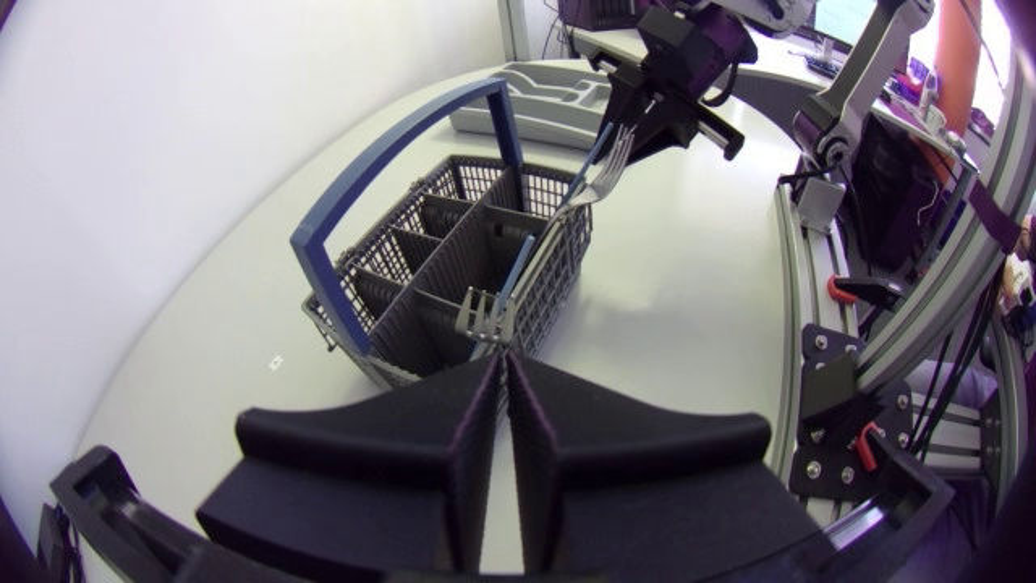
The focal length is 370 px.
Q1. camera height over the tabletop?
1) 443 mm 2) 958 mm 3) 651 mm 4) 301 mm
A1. 4) 301 mm

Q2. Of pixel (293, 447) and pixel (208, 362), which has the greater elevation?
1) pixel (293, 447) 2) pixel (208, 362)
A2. 1) pixel (293, 447)

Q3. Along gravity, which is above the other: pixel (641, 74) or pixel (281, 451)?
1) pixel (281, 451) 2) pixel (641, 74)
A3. 1) pixel (281, 451)

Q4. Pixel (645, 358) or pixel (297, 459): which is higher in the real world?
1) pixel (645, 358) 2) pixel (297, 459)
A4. 2) pixel (297, 459)

